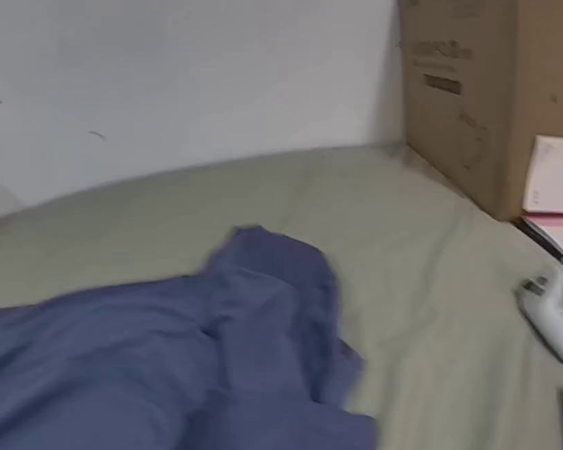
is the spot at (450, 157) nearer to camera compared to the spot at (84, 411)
No
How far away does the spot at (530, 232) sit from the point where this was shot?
Around 22.6 inches
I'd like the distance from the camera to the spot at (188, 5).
Around 39.6 inches
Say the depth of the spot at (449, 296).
Around 17.2 inches
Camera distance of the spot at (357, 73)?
Around 43.7 inches
